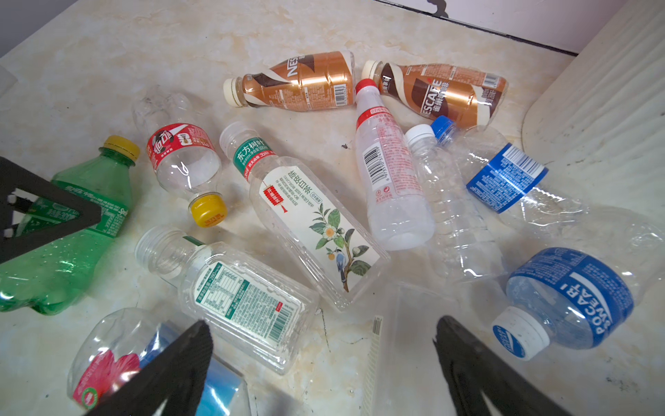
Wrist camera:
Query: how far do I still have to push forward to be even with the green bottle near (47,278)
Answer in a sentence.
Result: Counting only the direction the gripper points, the green bottle near (47,278) is ahead of the jaw tips by 9.1 centimeters.
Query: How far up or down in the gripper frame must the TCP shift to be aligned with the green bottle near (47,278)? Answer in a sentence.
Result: The up/down move of the end effector in its own frame that lines it up with the green bottle near (47,278) is 6.2 centimeters down.
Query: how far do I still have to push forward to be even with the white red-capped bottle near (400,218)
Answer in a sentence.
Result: Counting only the direction the gripper points, the white red-capped bottle near (400,218) is ahead of the jaw tips by 10.5 centimeters.
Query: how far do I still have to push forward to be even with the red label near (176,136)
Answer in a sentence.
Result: Counting only the direction the gripper points, the red label near (176,136) is ahead of the jaw tips by 16.7 centimeters.
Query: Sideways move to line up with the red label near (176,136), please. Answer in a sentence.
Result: The off-center distance of the red label near (176,136) from the gripper centerline is 13.9 centimeters left.
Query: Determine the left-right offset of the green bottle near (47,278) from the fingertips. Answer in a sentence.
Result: To be in line with the green bottle near (47,278), the fingertips should slide 23.6 centimeters left.
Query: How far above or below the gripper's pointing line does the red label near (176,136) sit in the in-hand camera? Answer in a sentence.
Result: In the gripper's frame, the red label near (176,136) sits relative to its pointing line, up or down, at 3.5 centimeters up.
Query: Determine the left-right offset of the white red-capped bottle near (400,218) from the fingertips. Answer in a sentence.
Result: The off-center distance of the white red-capped bottle near (400,218) from the gripper centerline is 6.7 centimeters right.
